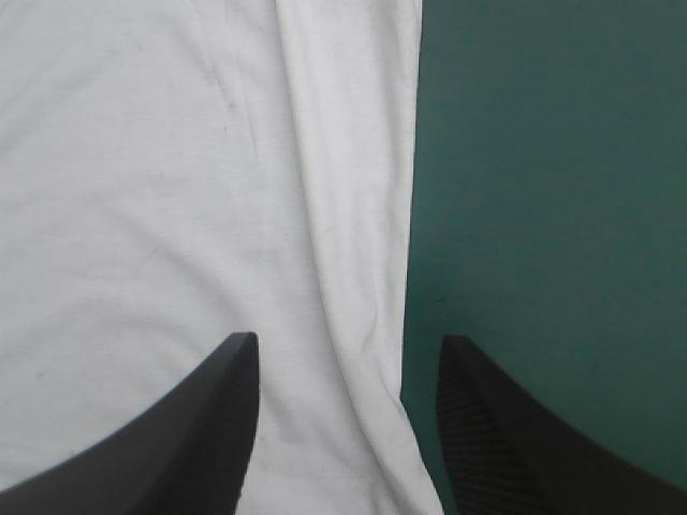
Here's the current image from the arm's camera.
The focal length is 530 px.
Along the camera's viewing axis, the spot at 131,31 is 0.34 m out.
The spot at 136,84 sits 0.33 m from the camera.
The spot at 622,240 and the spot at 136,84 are 0.30 m apart.
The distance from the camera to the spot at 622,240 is 0.29 m.
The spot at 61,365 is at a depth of 0.32 m.
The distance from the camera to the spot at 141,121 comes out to 0.33 m.
